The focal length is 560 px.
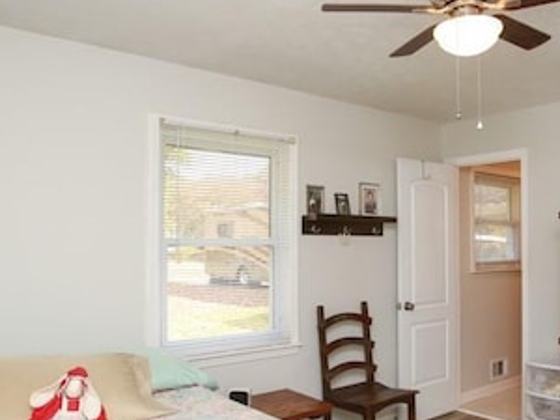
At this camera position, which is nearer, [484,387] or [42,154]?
[42,154]

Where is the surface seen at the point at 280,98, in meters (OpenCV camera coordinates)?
(0.03, -0.74, 3.84)

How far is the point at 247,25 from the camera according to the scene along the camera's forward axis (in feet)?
9.15

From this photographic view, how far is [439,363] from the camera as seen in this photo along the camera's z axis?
4438 mm

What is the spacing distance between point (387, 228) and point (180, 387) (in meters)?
2.09

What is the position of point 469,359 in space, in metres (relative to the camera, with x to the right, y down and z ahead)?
(1.70, 1.34, 4.83)

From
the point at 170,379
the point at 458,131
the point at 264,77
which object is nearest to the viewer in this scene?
the point at 170,379

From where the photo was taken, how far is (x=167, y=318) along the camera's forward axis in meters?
3.38

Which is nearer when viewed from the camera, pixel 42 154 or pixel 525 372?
pixel 42 154

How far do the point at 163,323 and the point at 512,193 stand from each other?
378cm

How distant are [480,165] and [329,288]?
1838 mm

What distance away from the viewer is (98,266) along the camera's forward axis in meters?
3.16

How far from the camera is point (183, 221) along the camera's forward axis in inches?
138

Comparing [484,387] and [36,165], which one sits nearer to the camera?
[36,165]

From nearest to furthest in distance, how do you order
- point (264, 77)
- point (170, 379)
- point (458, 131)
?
point (170, 379) → point (264, 77) → point (458, 131)

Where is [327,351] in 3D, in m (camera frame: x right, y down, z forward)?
(0.34, 0.97, 3.81)

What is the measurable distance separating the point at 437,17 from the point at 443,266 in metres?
2.42

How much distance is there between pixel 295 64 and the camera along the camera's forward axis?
3.34 m

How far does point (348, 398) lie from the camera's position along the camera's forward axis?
11.8ft

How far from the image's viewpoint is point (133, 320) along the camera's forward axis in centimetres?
323

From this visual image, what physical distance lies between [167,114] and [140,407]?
167cm

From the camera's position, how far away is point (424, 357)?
14.2 ft

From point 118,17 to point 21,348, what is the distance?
5.43 ft
